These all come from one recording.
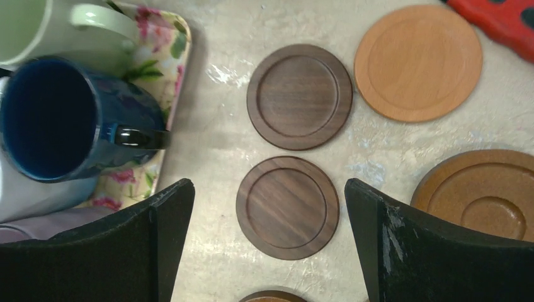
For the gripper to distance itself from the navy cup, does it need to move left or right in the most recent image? Right.
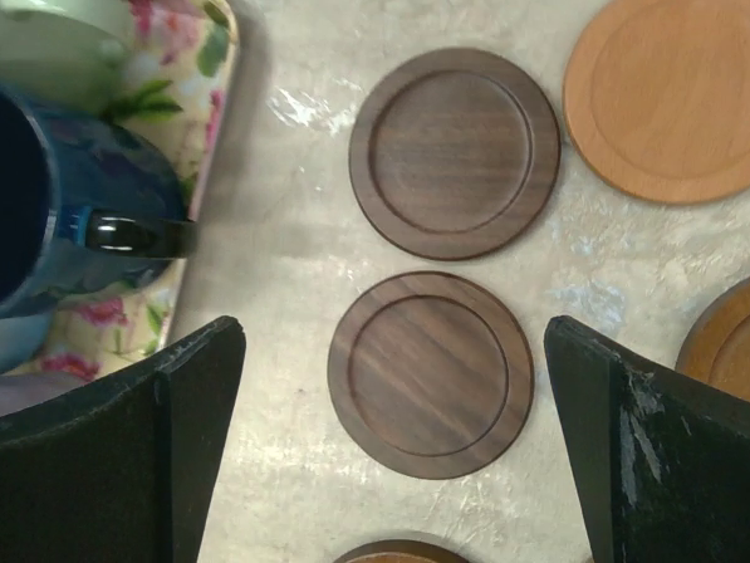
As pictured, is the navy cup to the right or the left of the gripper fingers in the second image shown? Left.
